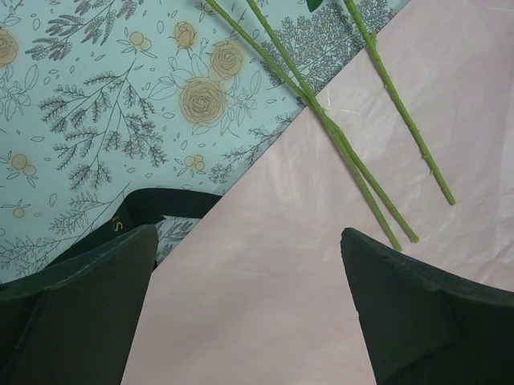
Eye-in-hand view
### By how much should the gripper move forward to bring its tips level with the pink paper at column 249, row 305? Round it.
3 cm

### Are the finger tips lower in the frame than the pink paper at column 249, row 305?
no

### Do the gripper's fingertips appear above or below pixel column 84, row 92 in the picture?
below

